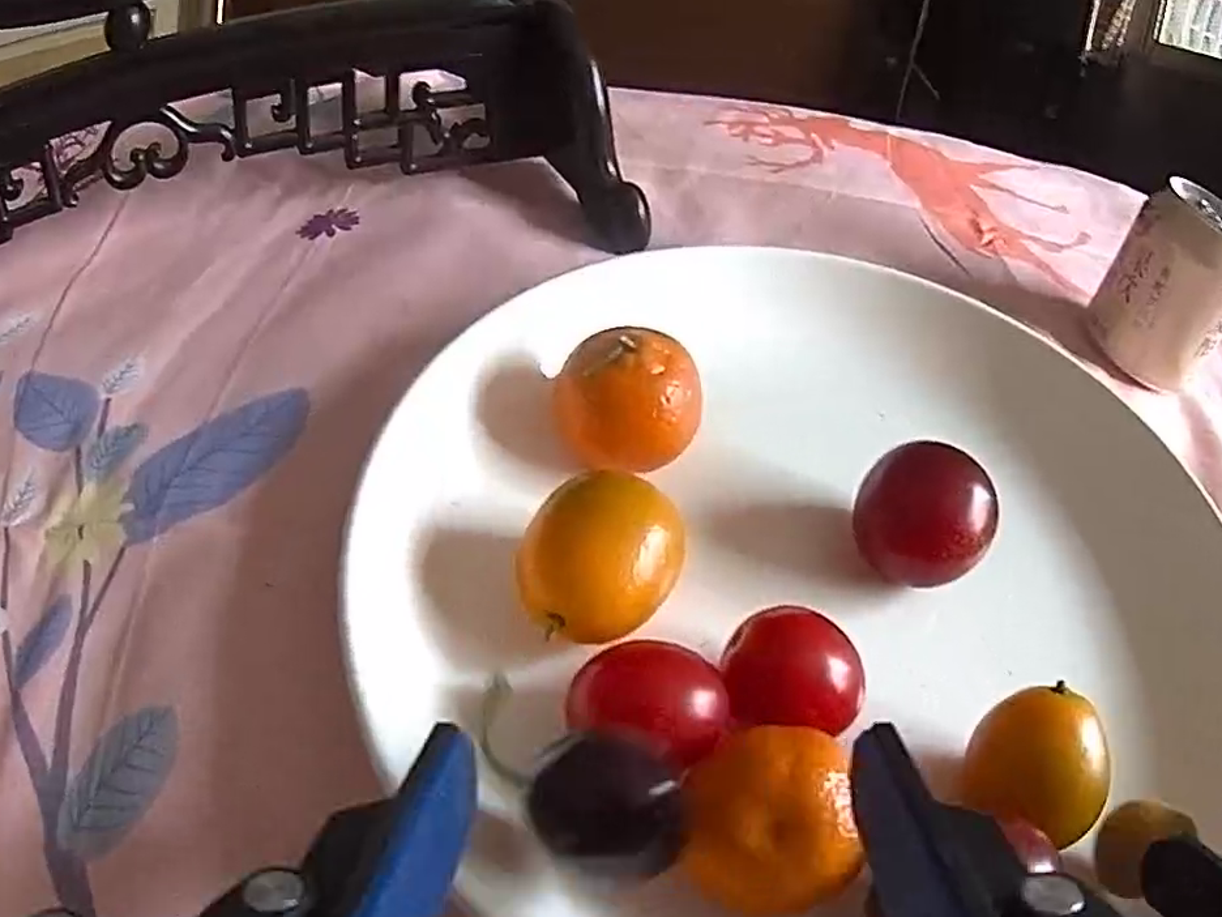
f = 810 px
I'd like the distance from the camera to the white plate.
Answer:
22.6 cm.
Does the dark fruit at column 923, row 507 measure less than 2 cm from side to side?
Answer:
No.
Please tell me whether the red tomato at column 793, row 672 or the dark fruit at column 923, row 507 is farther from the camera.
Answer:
The dark fruit.
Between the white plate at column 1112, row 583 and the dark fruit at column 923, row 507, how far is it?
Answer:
8.8 cm.
